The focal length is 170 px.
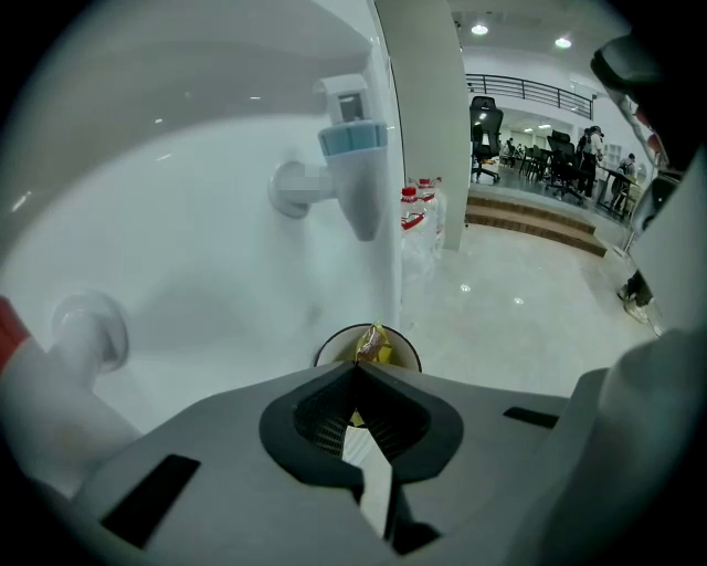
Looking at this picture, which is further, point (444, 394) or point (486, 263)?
point (486, 263)

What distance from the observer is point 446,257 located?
115.0 cm

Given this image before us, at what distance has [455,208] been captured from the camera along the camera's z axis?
1.010 meters

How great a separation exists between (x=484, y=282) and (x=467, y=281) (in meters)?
0.119

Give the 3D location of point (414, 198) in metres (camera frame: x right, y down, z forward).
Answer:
(0.293, -0.402, 0.713)

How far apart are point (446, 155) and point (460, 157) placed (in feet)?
0.284

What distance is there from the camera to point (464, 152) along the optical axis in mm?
768

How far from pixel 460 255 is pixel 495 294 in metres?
0.417

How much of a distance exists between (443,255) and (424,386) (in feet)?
4.264

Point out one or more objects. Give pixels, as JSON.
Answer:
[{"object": "paper cup", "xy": [336, 349]}, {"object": "white water dispenser", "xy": [200, 255]}]

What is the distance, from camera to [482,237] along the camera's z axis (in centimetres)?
128.8

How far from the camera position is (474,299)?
2.772ft

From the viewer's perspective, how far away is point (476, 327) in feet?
2.358

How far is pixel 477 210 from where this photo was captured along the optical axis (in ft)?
5.113

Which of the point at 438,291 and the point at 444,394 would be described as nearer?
the point at 444,394

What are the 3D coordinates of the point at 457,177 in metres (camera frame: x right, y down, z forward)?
(0.691, -0.698, 0.883)

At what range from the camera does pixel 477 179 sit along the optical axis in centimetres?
221.8
